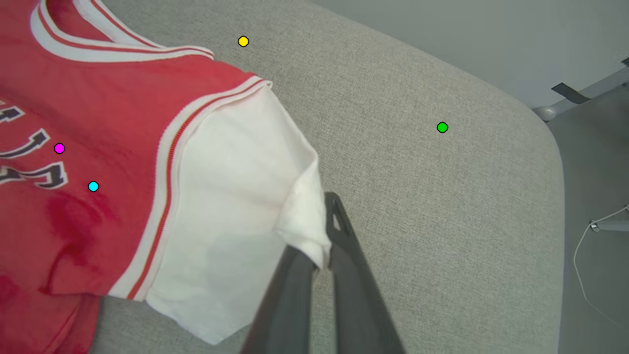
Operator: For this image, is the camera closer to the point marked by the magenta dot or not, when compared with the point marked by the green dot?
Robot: yes
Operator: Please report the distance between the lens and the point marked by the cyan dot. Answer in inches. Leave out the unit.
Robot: 5.7
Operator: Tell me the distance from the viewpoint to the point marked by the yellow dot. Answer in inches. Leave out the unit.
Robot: 8.6
